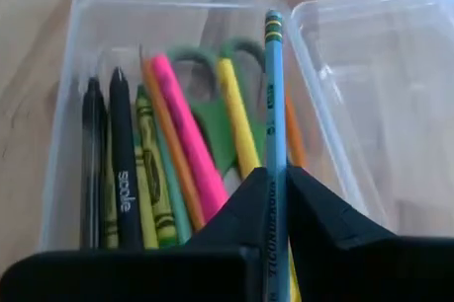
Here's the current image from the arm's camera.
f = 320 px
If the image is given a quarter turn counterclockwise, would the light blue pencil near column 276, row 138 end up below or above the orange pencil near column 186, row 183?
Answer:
above
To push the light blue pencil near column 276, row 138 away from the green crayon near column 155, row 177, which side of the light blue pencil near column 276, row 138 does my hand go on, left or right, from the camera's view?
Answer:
left
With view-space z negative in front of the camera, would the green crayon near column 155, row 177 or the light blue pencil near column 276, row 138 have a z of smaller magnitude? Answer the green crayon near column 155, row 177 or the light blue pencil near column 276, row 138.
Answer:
the light blue pencil
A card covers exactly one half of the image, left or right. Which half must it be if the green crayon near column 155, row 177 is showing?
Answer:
right
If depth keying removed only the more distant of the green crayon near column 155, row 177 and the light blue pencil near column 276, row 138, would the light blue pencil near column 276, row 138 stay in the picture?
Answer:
yes
